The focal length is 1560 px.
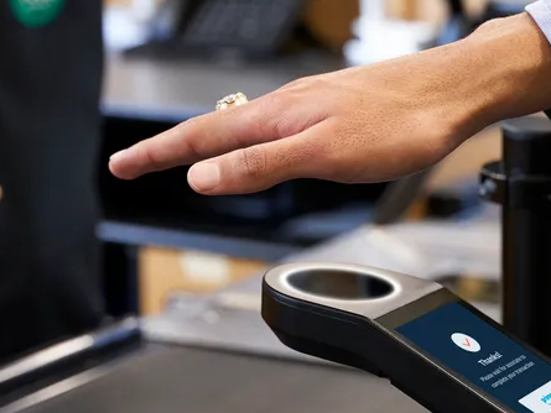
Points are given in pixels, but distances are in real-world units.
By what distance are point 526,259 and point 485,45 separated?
0.32m

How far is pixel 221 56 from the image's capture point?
4146 mm

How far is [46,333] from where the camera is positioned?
6.32 ft

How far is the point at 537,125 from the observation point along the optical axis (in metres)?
1.11

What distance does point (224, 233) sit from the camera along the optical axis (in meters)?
3.29

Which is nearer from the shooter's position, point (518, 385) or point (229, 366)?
point (518, 385)

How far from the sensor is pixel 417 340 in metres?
0.89

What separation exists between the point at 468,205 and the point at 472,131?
1.59 metres

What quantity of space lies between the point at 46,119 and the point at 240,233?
139 cm

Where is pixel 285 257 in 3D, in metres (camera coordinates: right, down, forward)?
(0.02, 0.10, 3.11)

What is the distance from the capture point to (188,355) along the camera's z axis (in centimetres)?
165

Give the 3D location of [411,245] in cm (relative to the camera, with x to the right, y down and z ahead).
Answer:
(19, 5, 216)

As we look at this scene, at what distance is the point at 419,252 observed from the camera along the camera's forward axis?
2109 millimetres

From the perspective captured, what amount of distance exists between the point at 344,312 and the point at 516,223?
29 cm

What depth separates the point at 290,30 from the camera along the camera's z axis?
13.7ft

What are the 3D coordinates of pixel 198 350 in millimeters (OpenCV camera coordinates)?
(-82, 154, 1671)

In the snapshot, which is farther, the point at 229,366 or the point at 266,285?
the point at 229,366

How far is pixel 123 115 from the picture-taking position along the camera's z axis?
3.47 meters

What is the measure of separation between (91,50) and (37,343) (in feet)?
1.20

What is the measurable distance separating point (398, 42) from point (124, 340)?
2428mm
